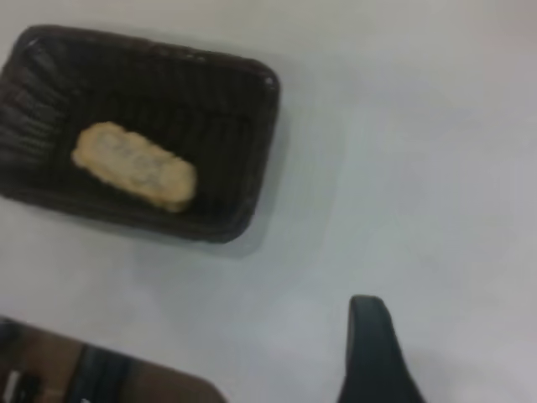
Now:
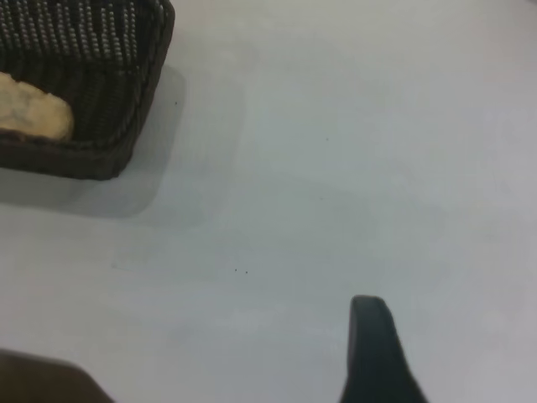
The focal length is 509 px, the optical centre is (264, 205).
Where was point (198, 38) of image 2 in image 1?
[303, 66]
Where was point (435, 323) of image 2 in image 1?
[505, 378]
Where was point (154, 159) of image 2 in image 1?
[263, 202]
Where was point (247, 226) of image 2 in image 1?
[342, 273]
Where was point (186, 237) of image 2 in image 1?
[290, 281]
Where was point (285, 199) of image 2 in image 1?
[379, 248]
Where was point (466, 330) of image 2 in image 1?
[533, 386]
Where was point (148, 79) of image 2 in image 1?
[258, 162]
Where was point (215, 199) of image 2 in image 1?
[315, 245]
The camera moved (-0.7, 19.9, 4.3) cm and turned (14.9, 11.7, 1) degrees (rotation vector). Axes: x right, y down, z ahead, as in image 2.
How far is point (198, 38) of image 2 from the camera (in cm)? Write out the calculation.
Match in image 1: (303, 66)
Lens distortion: small
With the camera's turn undone = (303, 66) rotated by (-14.9, -11.7, -1) degrees = (197, 202)
Parallax in y = 202 − 38 = 164 px
Pixels from centre = 202 − 205 = -3 px
Depth = (focal length × move down − pixels from centre × move ahead) / parallax = (509 × 19.9 − (-3) × 4.3) / 164 = (10129.1 − (-12.9)) / 164 = 10142 / 164 = 61.8 cm
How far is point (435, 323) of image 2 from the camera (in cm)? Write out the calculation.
Match in image 1: (505, 378)
Lens distortion: small
With the camera's turn undone = (505, 378) rotated by (-14.9, -11.7, -1) degrees = (413, 519)
Parallax in y = 519 − 323 = 196 px
Pixels from centre = 519 − 205 = 314 px
Depth = (focal length × move down − pixels from centre × move ahead) / parallax = (509 × 19.9 − 314 × 4.3) / 196 = (10129.1 − 1350.2) / 196 = 8778.9 / 196 = 44.8 cm
